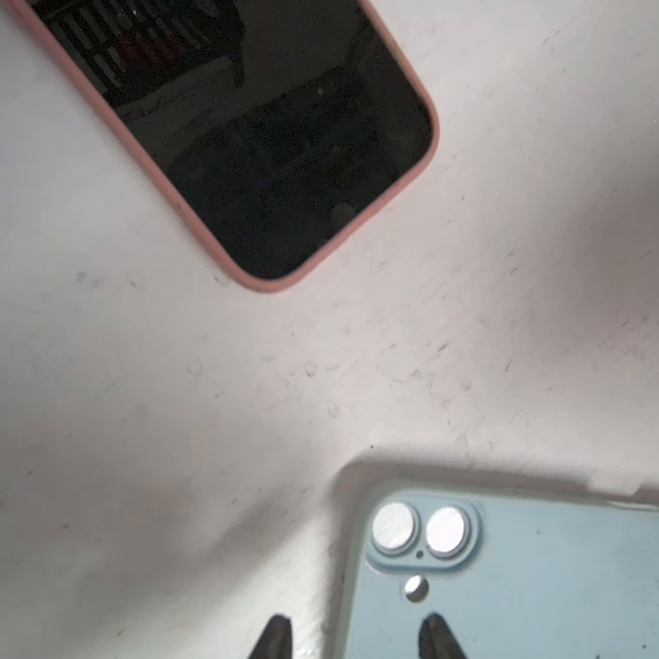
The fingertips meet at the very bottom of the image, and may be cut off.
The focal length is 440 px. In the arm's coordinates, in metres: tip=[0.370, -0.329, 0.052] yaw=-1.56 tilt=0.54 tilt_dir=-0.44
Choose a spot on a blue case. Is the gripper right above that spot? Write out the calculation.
Blue case: pixel (545, 613)
Where the gripper would land: (317, 572)
Gap right in the picture ≈ 0.078 m
Gap up in the picture ≈ -0.021 m
Picture right, in the arm's axes = (cos(yaw), sin(yaw)) = (cos(-1.56), sin(-1.56)) = (0.011, -1.000)
Picture up, in the arm's axes = (-sin(yaw), cos(yaw)) = (1.000, 0.011)
Move = gap right × picture right + gap up × picture up = 0.078 × (0.011, -1.000) + (-0.021) × (1.000, 0.011) = (-0.020, -0.078) m
Target = tip + move = (0.370, -0.329) + (-0.020, -0.078) = (0.350, -0.407) m
Distance to move = √((-0.020)² + (-0.078)²) = 0.081 m
Lined up (within 0.02 m)? 0.081 ≥ 0.02, so no
